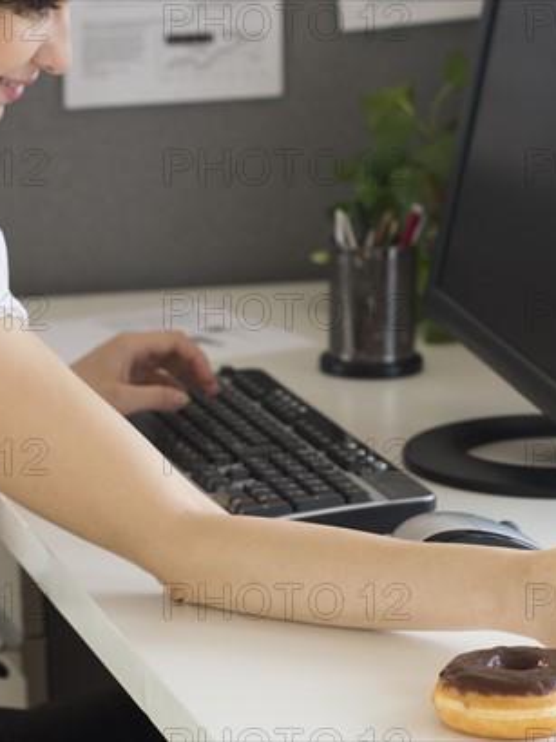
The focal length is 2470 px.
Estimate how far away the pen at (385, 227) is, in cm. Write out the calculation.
Opposite edges: (394, 213), (373, 247)
True size across the line of sight: about 4.0 cm
Size in the image = sqrt((394 - 373)^2 + (247 - 213)^2) = 40 px
Depth = focal length * true size / size in the image = 2470 * 4.0 / 40 = 247.0 cm
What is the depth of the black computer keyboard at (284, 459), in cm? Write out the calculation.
Opposite edges: (131, 417), (435, 507)
True size across the line of sight: about 25.8 cm
Size in the image = sqrt((435 - 131)^2 + (507 - 417)^2) = 317 px
Depth = focal length * true size / size in the image = 2470 * 25.8 / 317 = 201.0 cm
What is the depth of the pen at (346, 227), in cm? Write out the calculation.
Opposite edges: (337, 208), (351, 251)
True size across the line of sight: about 4.5 cm
Size in the image = sqrt((351 - 337)^2 + (251 - 208)^2) = 45 px
Depth = focal length * true size / size in the image = 2470 * 4.5 / 45 = 247.0 cm
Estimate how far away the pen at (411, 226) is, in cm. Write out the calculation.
Opposite edges: (420, 204), (403, 248)
True size across the line of sight: about 4.6 cm
Size in the image = sqrt((420 - 403)^2 + (248 - 204)^2) = 47 px
Depth = focal length * true size / size in the image = 2470 * 4.6 / 47 = 241.7 cm
